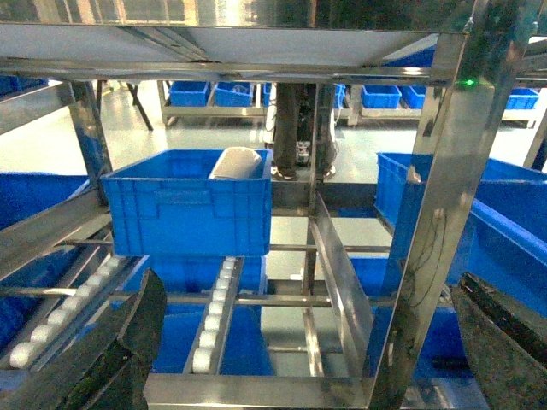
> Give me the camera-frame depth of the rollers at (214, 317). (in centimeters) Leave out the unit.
52.6
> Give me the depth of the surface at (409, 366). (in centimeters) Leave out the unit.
34.4
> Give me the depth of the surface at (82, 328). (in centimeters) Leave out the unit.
54.5
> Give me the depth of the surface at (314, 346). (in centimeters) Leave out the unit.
106.9
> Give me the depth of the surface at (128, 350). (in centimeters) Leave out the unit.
8.1
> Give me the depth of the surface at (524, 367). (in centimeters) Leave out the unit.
7.1
